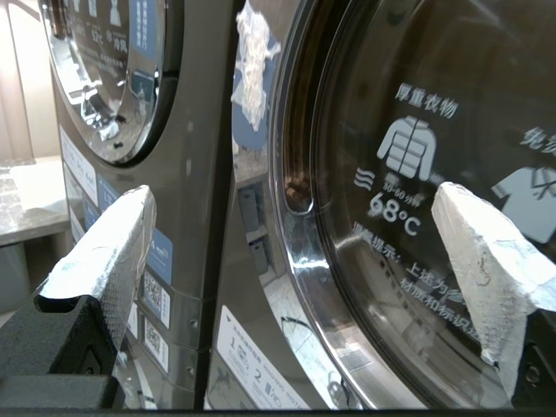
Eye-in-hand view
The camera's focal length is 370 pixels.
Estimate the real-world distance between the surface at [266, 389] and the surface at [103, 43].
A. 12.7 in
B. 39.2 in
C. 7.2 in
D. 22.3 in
D

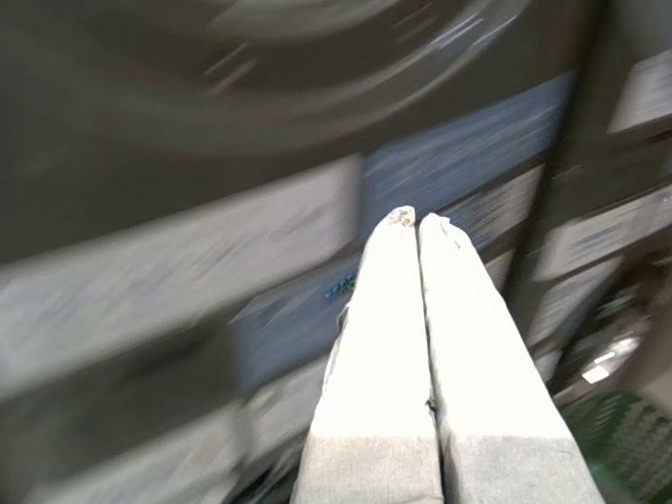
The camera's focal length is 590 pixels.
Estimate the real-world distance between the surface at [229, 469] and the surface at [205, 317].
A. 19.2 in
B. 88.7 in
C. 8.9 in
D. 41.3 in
C

